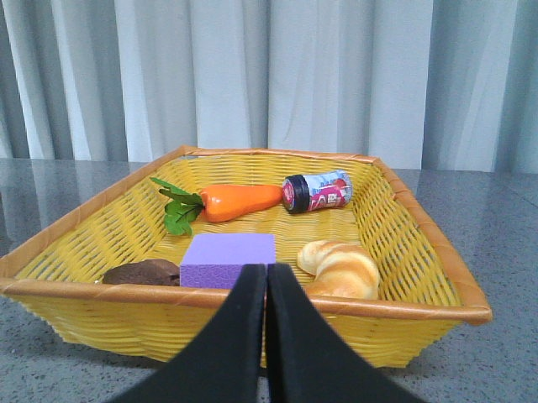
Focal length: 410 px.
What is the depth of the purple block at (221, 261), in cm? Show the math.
Physical size ≈ 5.9 cm
Edge pixels: (182, 261), (275, 261)
Apparent size = 275 − 182 = 93 px
Distance = focal length × physical size / apparent size = 410 × 5.9 / 93 = 26.0 cm
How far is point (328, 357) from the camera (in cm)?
7.0
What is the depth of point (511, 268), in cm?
41.5
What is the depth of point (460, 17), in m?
0.67
